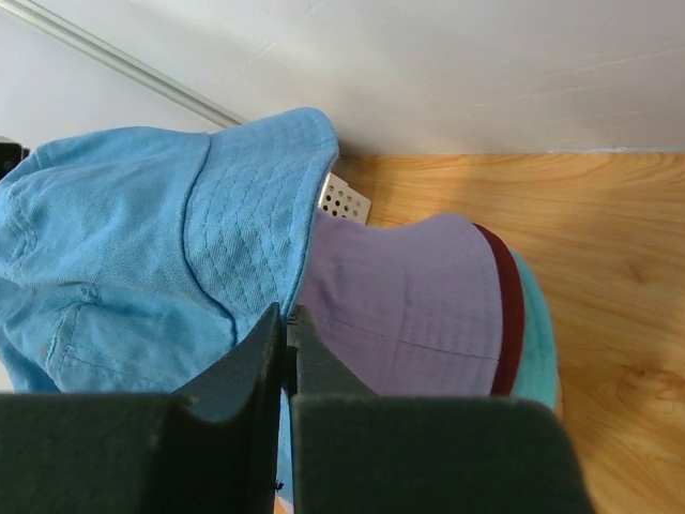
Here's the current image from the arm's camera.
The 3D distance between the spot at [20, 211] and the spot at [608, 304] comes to 357 mm.
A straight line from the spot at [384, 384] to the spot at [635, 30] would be 213 mm long.
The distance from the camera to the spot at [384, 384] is 222 mm.
